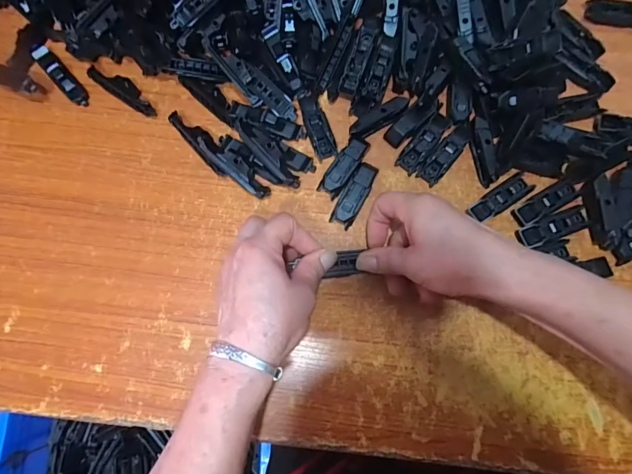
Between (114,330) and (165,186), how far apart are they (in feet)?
0.457

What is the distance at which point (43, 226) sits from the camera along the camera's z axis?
35.8 centimetres

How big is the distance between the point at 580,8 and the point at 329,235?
0.365m

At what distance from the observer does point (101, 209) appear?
363 mm

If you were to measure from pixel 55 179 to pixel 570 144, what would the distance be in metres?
0.484

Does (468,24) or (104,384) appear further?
(468,24)

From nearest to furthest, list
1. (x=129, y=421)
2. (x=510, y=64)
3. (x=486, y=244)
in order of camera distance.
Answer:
1. (x=486, y=244)
2. (x=129, y=421)
3. (x=510, y=64)

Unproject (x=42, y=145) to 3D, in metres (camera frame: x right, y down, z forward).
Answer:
(-0.273, -0.091, 0.378)

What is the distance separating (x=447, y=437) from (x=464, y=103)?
305 millimetres

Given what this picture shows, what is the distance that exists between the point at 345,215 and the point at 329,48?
16.3cm

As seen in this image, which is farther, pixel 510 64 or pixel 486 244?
pixel 510 64

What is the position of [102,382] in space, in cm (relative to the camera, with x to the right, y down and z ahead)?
(-18.5, 12.6, 32.7)

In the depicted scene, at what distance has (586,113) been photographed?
0.376 m

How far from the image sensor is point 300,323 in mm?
273

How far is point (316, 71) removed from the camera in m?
0.369

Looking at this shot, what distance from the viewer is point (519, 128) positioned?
0.342m

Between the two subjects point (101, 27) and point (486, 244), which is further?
point (101, 27)

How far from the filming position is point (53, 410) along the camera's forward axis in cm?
32.2

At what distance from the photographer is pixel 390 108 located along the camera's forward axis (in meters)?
0.361

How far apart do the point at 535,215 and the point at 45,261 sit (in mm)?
456

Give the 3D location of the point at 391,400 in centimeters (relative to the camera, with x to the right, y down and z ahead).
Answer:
(6.4, 14.0, 32.4)

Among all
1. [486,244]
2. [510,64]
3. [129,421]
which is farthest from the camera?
[510,64]

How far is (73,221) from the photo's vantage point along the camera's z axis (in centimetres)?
35.9
